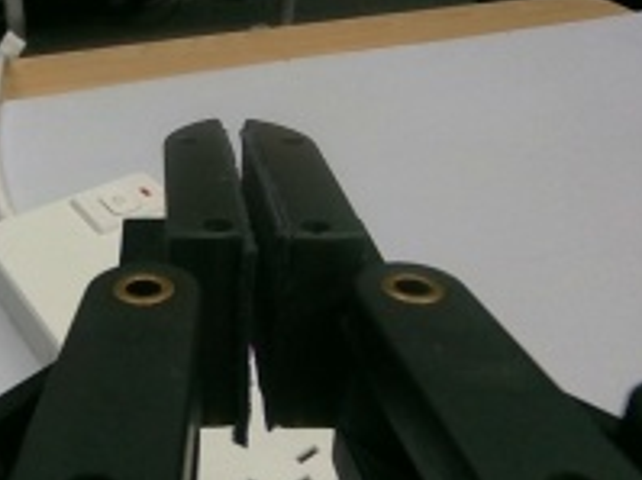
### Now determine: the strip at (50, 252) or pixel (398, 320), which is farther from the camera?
The strip at (50, 252) is the farther one.

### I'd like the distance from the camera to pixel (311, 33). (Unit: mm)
583 mm.

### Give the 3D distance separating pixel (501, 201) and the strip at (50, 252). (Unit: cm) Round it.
Close to 24 cm.

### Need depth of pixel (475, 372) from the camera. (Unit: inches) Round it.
Roughly 3 in.

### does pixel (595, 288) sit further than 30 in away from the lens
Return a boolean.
false

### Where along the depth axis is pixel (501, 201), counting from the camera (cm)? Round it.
I'd estimate 40 cm.

